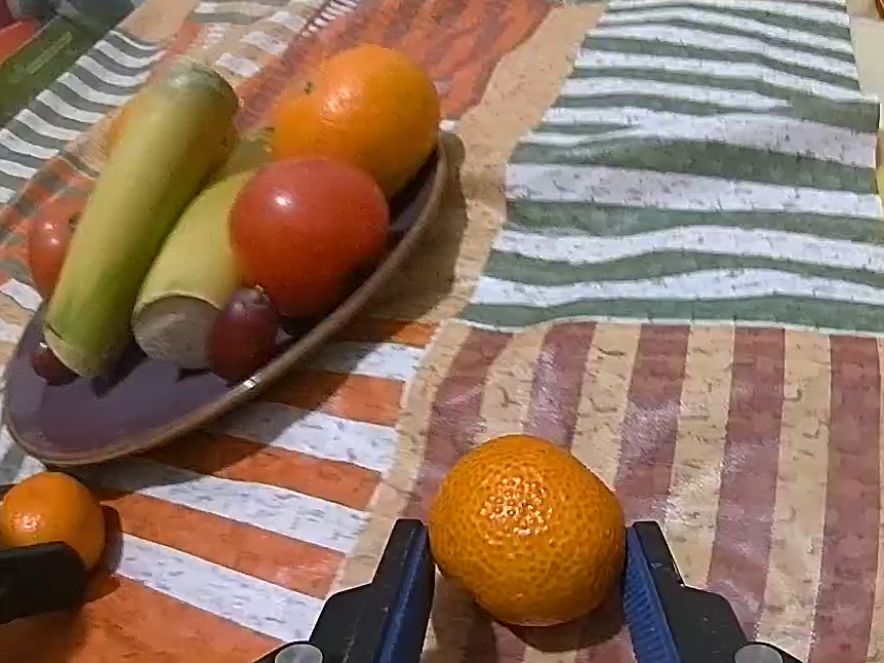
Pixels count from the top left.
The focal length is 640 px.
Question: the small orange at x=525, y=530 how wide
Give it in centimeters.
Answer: Approx. 3.8 centimeters.

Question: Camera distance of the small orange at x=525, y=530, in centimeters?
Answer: Approx. 10.7 centimeters.

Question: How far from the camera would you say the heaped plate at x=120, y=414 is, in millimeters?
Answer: Approx. 182 millimeters.

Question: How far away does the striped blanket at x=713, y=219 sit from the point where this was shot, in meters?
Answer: Approx. 0.191 meters.

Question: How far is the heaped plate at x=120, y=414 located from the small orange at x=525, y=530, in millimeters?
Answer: Approx. 155 millimeters.

